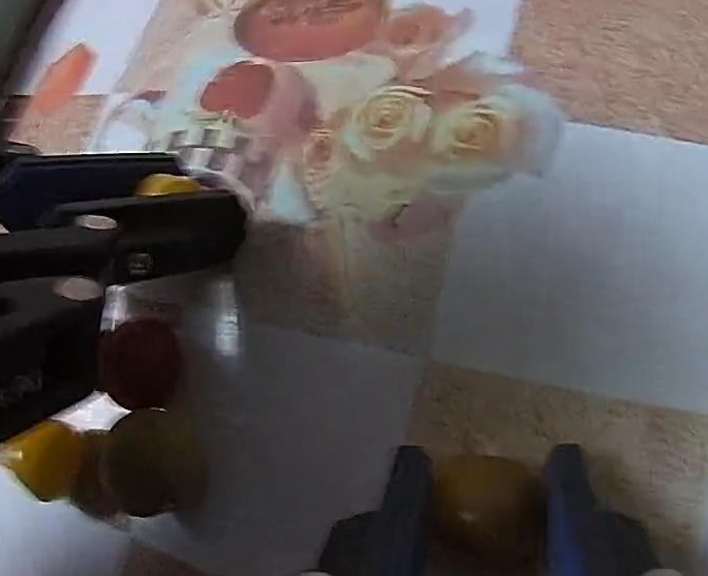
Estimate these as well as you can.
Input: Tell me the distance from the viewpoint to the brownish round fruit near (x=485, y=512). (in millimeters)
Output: Around 112 mm.
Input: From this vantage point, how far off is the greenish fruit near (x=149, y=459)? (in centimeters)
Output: Estimated at 13.3 cm.
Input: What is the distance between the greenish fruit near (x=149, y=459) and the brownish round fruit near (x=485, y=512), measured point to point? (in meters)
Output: That's roughly 0.074 m.
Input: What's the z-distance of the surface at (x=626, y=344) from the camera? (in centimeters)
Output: It's about 12.5 cm away.
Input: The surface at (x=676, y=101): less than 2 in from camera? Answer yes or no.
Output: No
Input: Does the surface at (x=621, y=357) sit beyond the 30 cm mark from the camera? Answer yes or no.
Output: No
